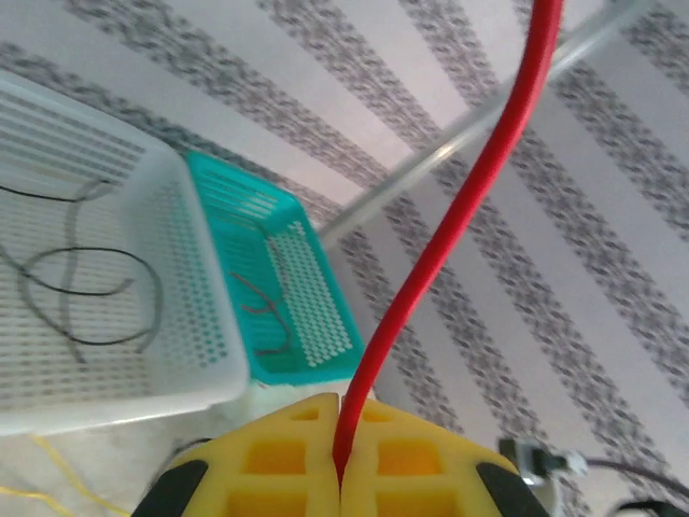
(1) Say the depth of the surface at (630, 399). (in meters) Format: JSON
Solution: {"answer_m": 0.658}
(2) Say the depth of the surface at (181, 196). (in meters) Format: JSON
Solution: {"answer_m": 0.535}
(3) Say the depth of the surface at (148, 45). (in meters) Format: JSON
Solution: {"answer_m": 0.497}
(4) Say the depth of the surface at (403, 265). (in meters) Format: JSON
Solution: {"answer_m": 0.911}
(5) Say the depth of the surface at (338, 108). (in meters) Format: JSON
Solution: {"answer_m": 0.704}
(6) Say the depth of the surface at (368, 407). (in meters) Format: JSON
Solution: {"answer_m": 0.084}
